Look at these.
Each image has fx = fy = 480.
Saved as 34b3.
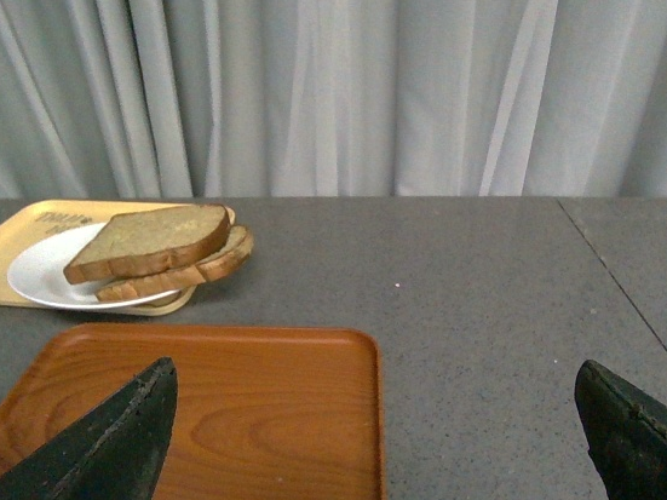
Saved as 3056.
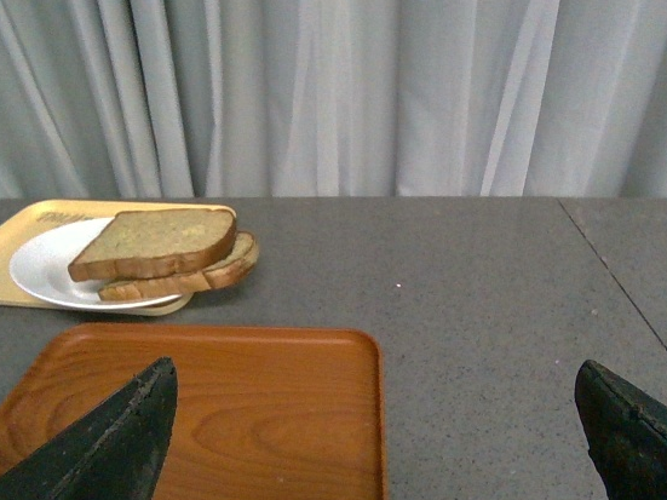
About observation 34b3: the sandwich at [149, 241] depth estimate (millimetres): 472
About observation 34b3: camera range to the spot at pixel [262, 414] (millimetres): 374
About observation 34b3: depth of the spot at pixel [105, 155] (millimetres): 701
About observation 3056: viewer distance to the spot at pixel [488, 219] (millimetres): 644
